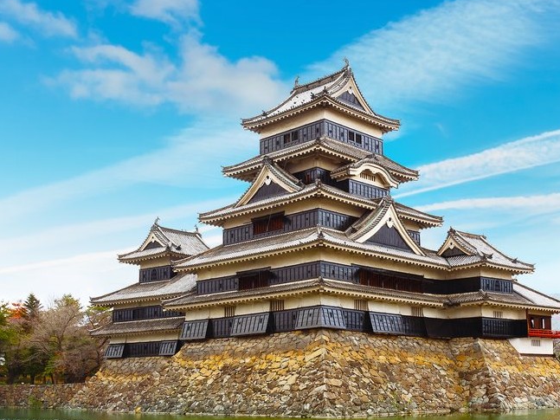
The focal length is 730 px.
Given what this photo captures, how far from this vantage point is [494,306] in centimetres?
4571

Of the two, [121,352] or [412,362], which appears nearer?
[412,362]

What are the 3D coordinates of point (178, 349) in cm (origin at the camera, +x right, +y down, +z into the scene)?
(-698, 964, 5152)

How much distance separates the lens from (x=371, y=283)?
4339 centimetres

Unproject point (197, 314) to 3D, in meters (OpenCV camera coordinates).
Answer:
(-5.24, 6.70, 47.55)

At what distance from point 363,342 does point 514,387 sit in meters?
10.0

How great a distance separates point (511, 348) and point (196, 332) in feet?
66.3

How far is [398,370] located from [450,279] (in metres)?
9.91

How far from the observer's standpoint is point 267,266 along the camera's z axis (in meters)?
44.0

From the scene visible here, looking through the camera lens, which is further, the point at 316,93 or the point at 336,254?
the point at 316,93

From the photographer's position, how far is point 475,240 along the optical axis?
50438 mm

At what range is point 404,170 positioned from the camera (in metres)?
50.3

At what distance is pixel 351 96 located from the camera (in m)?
50.3

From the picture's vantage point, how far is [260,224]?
47.4 m

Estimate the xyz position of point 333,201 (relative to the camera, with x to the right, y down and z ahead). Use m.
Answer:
(3.26, -0.52, 44.44)

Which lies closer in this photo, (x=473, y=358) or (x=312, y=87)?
(x=473, y=358)

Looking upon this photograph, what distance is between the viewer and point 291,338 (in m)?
40.5

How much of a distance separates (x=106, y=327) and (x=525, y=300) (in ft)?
103

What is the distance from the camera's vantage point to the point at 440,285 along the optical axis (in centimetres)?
4819

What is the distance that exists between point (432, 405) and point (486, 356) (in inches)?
239

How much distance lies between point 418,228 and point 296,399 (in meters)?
18.2
